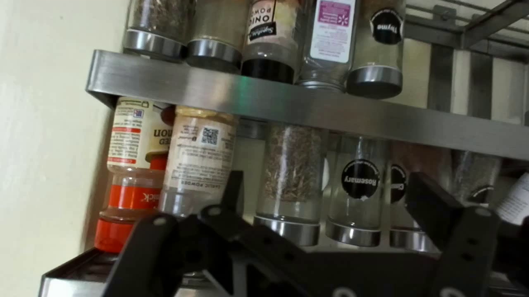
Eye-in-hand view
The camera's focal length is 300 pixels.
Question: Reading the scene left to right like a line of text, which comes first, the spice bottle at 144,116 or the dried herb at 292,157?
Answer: The spice bottle.

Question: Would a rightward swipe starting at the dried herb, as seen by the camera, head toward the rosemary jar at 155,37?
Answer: No.

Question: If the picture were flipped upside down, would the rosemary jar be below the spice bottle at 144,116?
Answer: Yes.

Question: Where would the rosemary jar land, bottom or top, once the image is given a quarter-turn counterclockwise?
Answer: Bottom.

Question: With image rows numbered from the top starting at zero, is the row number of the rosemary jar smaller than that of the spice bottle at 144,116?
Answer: Yes.

